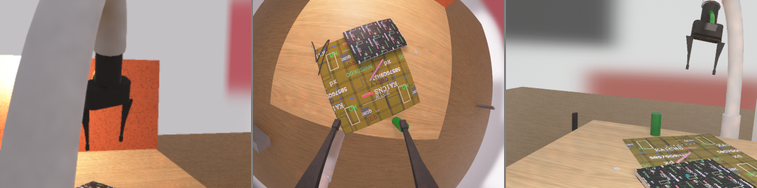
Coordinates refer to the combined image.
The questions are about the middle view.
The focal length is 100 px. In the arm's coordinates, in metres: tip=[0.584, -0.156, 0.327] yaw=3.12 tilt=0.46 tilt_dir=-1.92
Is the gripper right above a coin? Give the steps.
Coin: pixel (415, 52)
Going straight down, the gripper lands at: (364, 101)
Gap right in the image ≈ 0.247 m
Gap up in the image ≈ 0.235 m
Image right, in the arm's axes = (cos(yaw), sin(yaw)) = (cos(3.12), sin(3.12)) = (-1.000, 0.022)
Image up, in the arm's axes = (-sin(yaw), cos(yaw)) = (-0.022, -1.000)
Move = gap right × image right + gap up × image up = 0.247 × (-1.000, 0.022) + 0.235 × (-0.022, -1.000) = (-0.252, -0.230) m
Target = tip + move = (0.584, -0.156) + (-0.252, -0.230) = (0.332, -0.386) m
Length of the move = √((-0.252)² + (-0.230)²) = 0.341 m
Lined up (within 0.02 m)? 0.341 ≥ 0.02, so no
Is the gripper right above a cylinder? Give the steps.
Cylinder: pixel (396, 123)
Going straight down, the gripper lands at: (364, 101)
Gap right in the image ≈ 0.121 m
Gap up in the image ≈ -0.080 m
Image right, in the arm's axes = (cos(yaw), sin(yaw)) = (cos(3.12), sin(3.12)) = (-1.000, 0.022)
Image up, in the arm's axes = (-sin(yaw), cos(yaw)) = (-0.022, -1.000)
Move = gap right × image right + gap up × image up = 0.121 × (-1.000, 0.022) + (-0.080) × (-0.022, -1.000) = (-0.119, 0.083) m
Target = tip + move = (0.584, -0.156) + (-0.119, 0.083) = (0.465, -0.073) m
Length of the move = √((-0.119)² + 0.083²) = 0.145 m
Lined up (within 0.02 m)? 0.145 ≥ 0.02, so no
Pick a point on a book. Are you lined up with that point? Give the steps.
Book: pixel (369, 41)
Going straight down, the gripper lands at: (364, 101)
Gap right in the image ≈ 0.022 m
Gap up in the image ≈ 0.254 m
Image right, in the arm's axes = (cos(yaw), sin(yaw)) = (cos(3.12), sin(3.12)) = (-1.000, 0.022)
Image up, in the arm's axes = (-sin(yaw), cos(yaw)) = (-0.022, -1.000)
Move = gap right × image right + gap up × image up = 0.022 × (-1.000, 0.022) + 0.254 × (-0.022, -1.000) = (-0.028, -0.254) m
Target = tip + move = (0.584, -0.156) + (-0.028, -0.254) = (0.556, -0.410) m
Length of the move = √((-0.028)² + (-0.254)²) = 0.256 m
Lined up (within 0.02 m)? 0.256 ≥ 0.02, so no
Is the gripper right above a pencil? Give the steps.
Pencil: pixel (377, 69)
Going straight down, the gripper lands at: (364, 101)
Gap right in the image ≈ 0.053 m
Gap up in the image ≈ 0.133 m
Image right, in the arm's axes = (cos(yaw), sin(yaw)) = (cos(3.12), sin(3.12)) = (-1.000, 0.022)
Image up, in the arm's axes = (-sin(yaw), cos(yaw)) = (-0.022, -1.000)
Move = gap right × image right + gap up × image up = 0.053 × (-1.000, 0.022) + 0.133 × (-0.022, -1.000) = (-0.056, -0.132) m
Target = tip + move = (0.584, -0.156) + (-0.056, -0.132) = (0.528, -0.288) m
Length of the move = √((-0.056)² + (-0.132)²) = 0.143 m
Lined up (within 0.02 m)? 0.143 ≥ 0.02, so no
